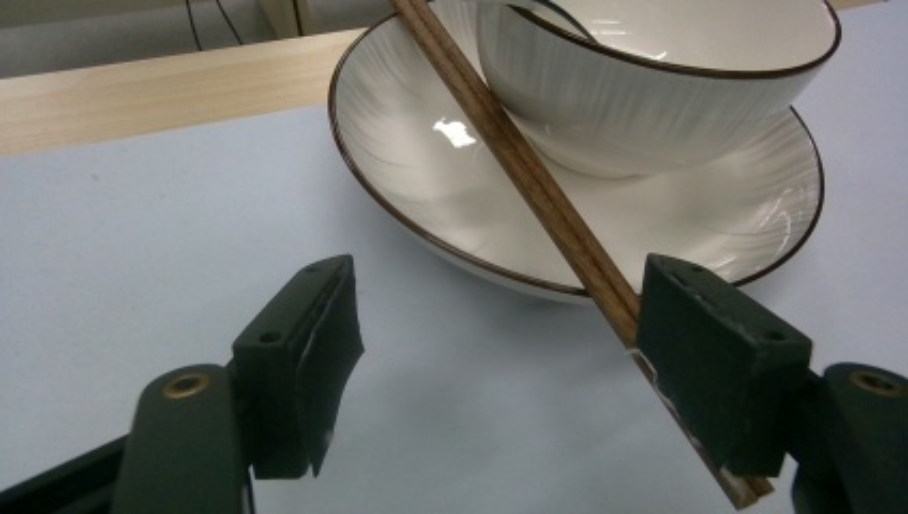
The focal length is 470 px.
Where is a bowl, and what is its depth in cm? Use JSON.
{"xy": [639, 101], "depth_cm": 12.5}
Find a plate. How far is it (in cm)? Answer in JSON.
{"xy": [727, 215], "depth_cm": 17.0}
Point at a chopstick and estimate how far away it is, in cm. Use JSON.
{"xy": [602, 281], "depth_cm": 10.5}
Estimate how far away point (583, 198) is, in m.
0.178
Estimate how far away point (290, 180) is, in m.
0.183
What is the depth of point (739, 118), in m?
0.130
